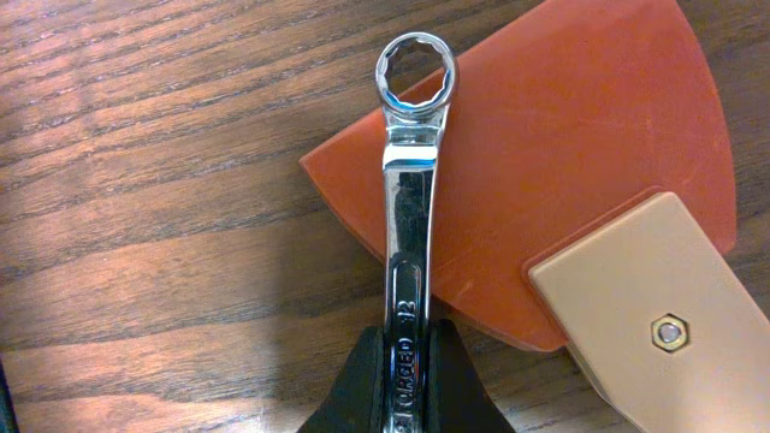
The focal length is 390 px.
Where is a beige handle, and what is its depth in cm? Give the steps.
Pixel: (643, 271)
Edges: (594, 383), (746, 293)
Size in pixels = sqrt((746 - 594)^2 + (383 - 293)^2) = 177 px
True size ≈ 3.5 cm
Distance from the camera = focal length * true size / size in pixels = 390 * 3.5 / 177 = 7.7 cm
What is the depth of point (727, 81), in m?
0.095
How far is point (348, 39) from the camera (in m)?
0.103
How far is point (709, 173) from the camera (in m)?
0.084
